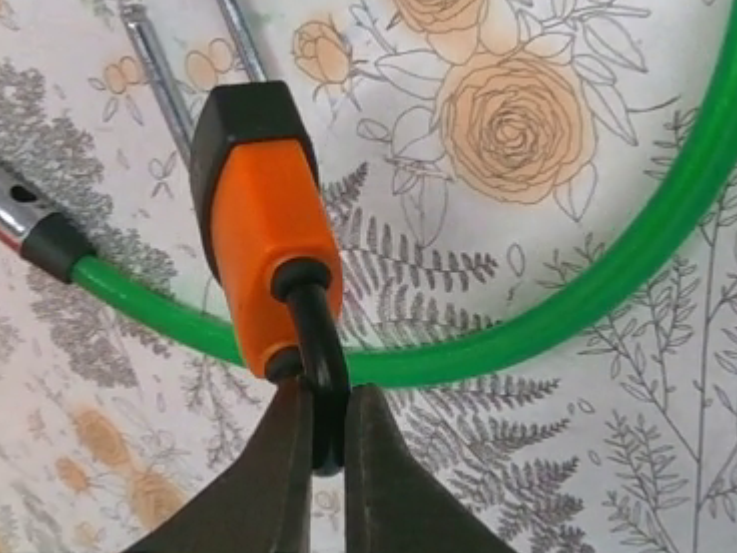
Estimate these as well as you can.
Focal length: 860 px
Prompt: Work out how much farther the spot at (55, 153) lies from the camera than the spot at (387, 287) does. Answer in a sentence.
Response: The gap is 5.0 cm.

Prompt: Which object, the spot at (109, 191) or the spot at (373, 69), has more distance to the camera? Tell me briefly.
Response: The spot at (109, 191), I'd say.

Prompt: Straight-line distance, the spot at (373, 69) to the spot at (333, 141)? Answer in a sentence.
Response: It comes to 2.6 cm.

